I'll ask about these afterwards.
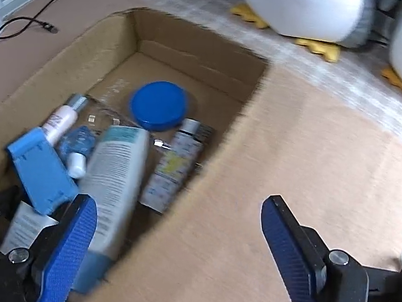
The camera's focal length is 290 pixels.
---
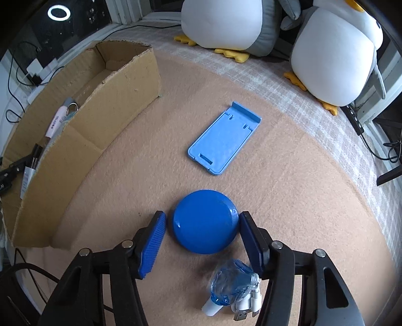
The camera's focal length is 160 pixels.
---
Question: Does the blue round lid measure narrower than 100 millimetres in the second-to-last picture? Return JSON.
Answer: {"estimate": true}

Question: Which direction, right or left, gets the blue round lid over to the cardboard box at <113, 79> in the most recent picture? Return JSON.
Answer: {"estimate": "left"}

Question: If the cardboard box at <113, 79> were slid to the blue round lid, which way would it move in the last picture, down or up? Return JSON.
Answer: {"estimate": "down"}

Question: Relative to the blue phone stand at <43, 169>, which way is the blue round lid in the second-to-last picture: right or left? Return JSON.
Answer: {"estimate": "right"}

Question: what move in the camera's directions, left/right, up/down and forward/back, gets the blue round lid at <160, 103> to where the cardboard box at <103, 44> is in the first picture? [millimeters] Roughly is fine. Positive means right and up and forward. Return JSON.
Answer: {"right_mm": -60, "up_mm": 63, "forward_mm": 27}

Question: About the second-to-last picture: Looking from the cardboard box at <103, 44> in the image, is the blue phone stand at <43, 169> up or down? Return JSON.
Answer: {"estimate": "down"}

